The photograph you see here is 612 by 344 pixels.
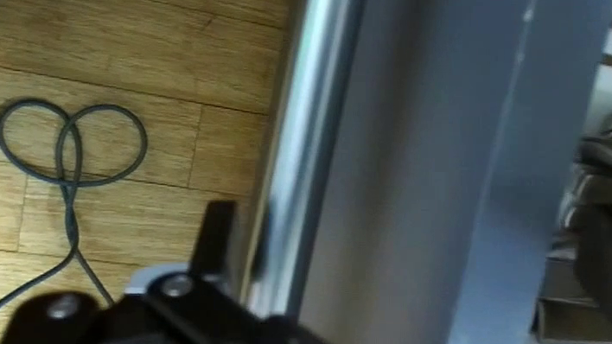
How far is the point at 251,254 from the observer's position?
0.16 meters

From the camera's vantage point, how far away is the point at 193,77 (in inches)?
37.49

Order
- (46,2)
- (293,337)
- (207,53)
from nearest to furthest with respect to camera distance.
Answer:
(293,337)
(46,2)
(207,53)

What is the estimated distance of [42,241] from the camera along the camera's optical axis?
95.3 centimetres

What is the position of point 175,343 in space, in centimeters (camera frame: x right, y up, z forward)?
(-2.3, -2.9, 10.9)

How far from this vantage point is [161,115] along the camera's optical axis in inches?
37.52

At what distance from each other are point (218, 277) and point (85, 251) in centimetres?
91.1

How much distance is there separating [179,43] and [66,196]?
284 millimetres

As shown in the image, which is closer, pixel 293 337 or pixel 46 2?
pixel 293 337

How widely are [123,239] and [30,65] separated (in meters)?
0.29

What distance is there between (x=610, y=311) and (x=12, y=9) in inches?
35.43

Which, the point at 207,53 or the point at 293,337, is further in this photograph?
the point at 207,53

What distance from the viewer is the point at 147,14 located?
35.97 inches

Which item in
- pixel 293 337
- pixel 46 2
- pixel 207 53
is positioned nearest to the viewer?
pixel 293 337

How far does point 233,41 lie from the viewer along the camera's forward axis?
955 mm

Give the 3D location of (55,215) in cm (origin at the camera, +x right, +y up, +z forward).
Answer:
(-37.8, -6.6, 94.9)

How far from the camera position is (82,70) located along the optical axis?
0.91 metres

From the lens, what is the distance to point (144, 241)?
39.04 inches

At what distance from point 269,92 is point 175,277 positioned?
0.89m

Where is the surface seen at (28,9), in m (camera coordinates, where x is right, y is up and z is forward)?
(-0.388, 0.228, 0.870)

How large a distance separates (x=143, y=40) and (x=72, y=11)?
0.343ft

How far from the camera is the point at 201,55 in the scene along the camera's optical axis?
948 mm
